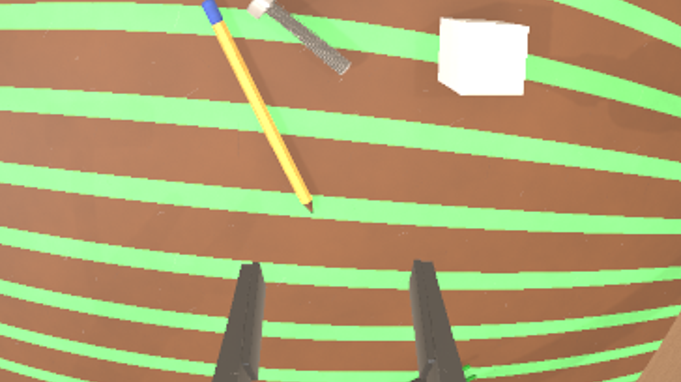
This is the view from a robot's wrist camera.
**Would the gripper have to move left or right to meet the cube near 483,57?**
right

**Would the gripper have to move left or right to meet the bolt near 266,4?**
left

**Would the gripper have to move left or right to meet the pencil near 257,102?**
left

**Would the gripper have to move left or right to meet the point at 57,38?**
left

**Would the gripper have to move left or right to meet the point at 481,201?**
right

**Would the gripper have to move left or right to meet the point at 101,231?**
left

